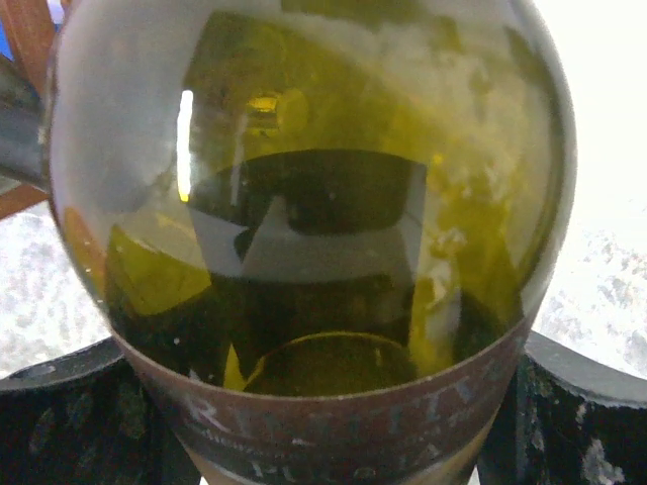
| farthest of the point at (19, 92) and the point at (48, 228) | point at (48, 228) |
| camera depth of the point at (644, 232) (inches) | 8.4 |
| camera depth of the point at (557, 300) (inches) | 8.7 |
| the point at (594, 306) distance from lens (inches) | 8.4 |
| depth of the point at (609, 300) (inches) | 8.4 |
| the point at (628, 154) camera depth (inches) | 8.9 |
